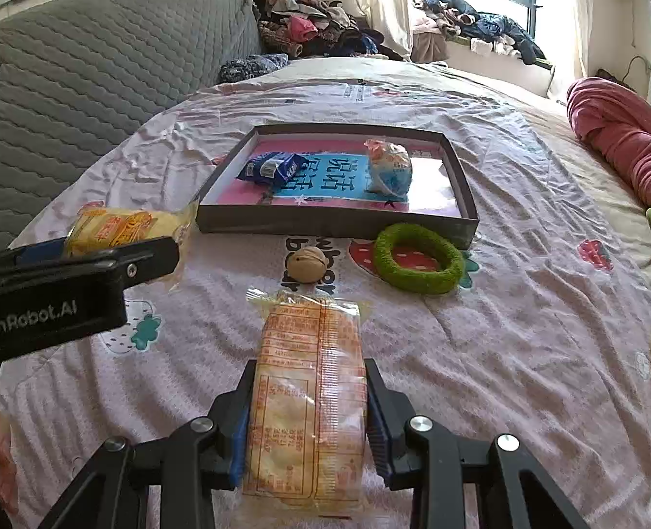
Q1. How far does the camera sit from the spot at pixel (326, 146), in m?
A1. 0.437 m

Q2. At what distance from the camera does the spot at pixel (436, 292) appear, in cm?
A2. 22.8 cm

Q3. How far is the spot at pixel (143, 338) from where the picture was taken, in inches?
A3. 8.2 in

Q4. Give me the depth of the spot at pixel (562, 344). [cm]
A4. 18.5 cm

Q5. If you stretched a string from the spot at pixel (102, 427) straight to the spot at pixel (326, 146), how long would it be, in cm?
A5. 45.0 cm

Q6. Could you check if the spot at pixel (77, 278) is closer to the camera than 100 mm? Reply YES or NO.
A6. YES

